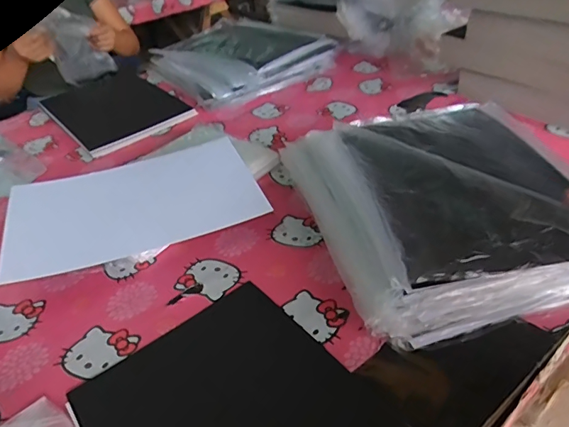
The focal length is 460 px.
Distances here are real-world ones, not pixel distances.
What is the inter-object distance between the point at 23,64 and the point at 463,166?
1.193 metres

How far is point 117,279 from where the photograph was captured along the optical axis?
0.660 m

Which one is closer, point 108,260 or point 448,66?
point 108,260

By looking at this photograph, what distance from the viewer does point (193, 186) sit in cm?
73.6

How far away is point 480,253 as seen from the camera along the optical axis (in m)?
0.510

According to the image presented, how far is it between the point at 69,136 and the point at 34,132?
0.430 feet

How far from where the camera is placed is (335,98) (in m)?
1.074

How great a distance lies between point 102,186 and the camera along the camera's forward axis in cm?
72.4

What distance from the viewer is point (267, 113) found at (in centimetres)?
104.6

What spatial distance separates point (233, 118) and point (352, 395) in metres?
0.714

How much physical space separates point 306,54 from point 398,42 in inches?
10.09

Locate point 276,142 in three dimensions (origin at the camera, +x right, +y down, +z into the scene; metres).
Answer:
(-0.017, -0.146, 0.934)

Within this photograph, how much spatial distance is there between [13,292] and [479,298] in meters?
0.628

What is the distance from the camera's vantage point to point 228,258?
0.667m

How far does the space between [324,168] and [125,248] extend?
32.2 centimetres

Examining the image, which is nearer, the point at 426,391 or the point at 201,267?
the point at 426,391

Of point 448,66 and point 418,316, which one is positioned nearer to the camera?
point 418,316

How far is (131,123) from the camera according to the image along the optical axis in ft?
5.614

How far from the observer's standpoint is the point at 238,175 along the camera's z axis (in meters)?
0.737

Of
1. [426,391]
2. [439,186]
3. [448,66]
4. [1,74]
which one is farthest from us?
[1,74]

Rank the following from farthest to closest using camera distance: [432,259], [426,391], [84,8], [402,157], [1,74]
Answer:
[84,8]
[1,74]
[402,157]
[432,259]
[426,391]

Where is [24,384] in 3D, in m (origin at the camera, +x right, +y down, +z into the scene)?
(-0.304, 0.201, 0.535)

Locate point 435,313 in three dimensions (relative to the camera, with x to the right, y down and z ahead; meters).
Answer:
(0.165, 0.109, 0.501)
